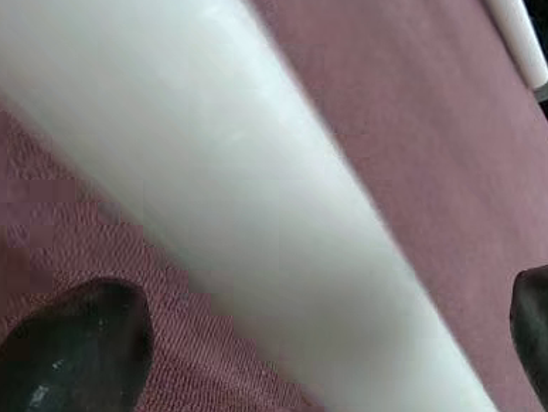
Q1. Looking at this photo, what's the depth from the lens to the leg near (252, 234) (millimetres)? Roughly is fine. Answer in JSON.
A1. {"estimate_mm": 91}

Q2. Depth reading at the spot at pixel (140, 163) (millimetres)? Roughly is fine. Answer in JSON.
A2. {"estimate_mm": 88}

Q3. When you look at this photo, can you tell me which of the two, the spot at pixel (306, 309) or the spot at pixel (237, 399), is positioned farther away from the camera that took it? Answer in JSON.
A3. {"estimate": "spot at pixel (237, 399)"}

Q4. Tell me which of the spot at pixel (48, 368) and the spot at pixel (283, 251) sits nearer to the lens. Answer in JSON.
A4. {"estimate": "spot at pixel (48, 368)"}

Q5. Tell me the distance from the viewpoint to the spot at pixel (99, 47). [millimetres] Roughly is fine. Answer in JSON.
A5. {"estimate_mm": 81}

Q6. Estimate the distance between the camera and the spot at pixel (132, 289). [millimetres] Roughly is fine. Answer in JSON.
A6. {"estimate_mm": 87}

